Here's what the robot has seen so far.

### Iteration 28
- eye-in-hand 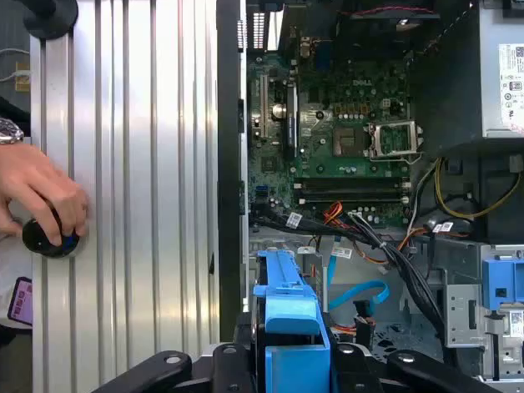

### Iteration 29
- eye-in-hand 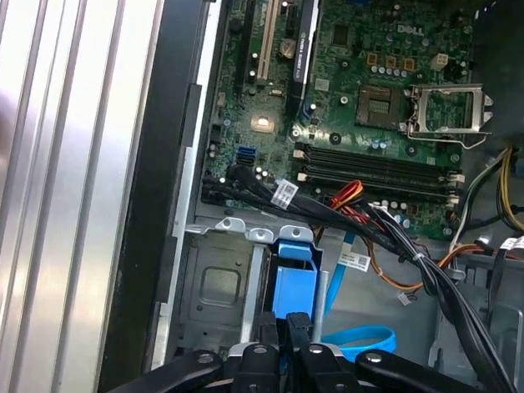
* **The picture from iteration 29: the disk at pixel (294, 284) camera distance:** 0.170 metres
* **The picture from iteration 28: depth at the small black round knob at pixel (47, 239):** 0.418 metres
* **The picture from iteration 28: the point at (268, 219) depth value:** 0.407 metres
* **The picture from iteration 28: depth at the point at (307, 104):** 0.466 metres
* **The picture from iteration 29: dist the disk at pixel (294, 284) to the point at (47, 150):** 0.298 metres
